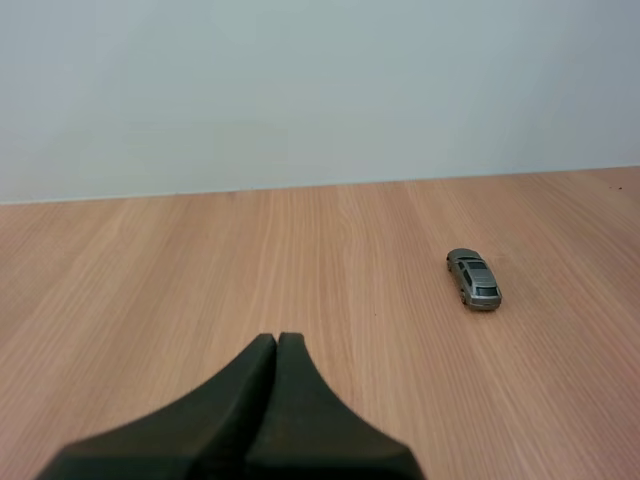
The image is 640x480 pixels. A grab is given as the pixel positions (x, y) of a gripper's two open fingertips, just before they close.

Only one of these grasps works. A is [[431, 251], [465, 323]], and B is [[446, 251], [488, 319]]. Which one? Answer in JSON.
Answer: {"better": "B", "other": "slips"}

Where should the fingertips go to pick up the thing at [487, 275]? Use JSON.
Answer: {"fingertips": [[442, 282], [498, 279]]}

